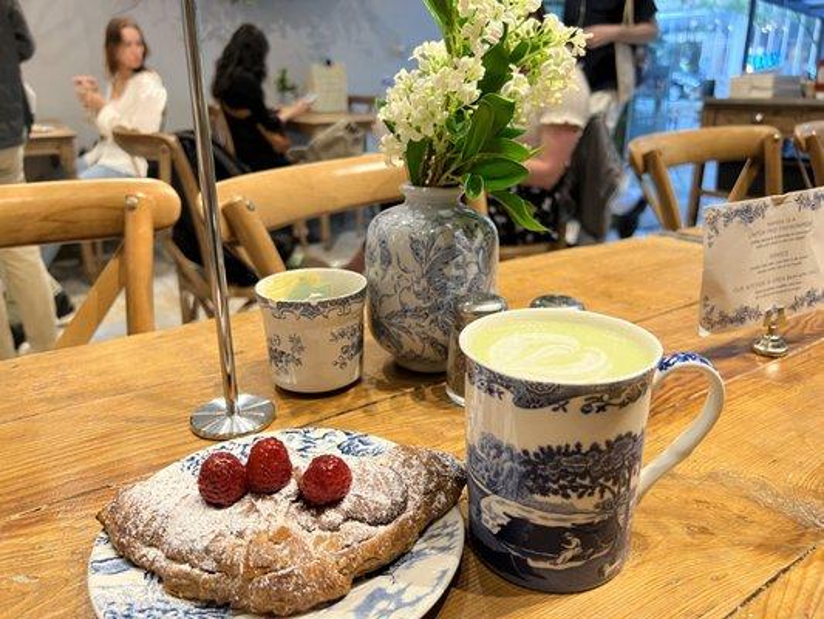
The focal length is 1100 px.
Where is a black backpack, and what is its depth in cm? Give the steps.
Position in the image: (187, 226)
Opposite edges: (186, 130), (246, 285)
Apparent size = sqrt((246 - 186)^2 + (285 - 130)^2) = 166 px
True size ≈ 31.2 cm
Distance from the camera = focal length * true size / apparent size = 1100 * 31.2 / 166 = 206.7 cm
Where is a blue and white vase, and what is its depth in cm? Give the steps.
Position in the image: (425, 273)
Opposite edges: (401, 365), (447, 188)
Apparent size = sqrt((447 - 401)^2 + (365 - 188)^2) = 183 px
True size ≈ 13.9 cm
Distance from the camera = focal length * true size / apparent size = 1100 * 13.9 / 183 = 83.6 cm
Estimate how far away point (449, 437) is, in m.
0.768
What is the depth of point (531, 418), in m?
0.582
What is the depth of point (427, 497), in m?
0.638
